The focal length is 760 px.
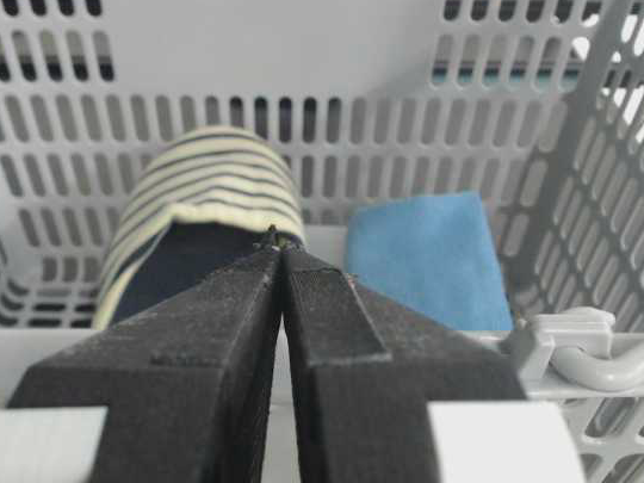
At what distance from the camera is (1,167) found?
52.0 cm

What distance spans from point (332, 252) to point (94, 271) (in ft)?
0.68

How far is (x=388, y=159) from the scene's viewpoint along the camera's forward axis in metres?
0.52

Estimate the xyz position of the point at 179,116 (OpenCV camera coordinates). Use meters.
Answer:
(-0.093, -0.082, 0.494)

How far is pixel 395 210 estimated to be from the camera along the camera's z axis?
1.493 ft

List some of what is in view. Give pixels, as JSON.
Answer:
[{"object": "cloth", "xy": [208, 194]}, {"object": "folded handle", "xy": [612, 373]}]

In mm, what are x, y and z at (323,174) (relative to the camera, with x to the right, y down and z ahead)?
(1, -47, 533)

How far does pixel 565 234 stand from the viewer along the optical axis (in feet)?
1.69

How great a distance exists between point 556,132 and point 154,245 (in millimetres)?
291

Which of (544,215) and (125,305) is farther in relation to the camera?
(544,215)

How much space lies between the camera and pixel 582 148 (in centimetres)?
49.6

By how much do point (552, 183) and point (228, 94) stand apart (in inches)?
9.21

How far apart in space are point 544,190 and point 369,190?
0.12m

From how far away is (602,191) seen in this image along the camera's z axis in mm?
461

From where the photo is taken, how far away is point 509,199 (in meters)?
0.56

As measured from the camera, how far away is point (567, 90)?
0.50 metres
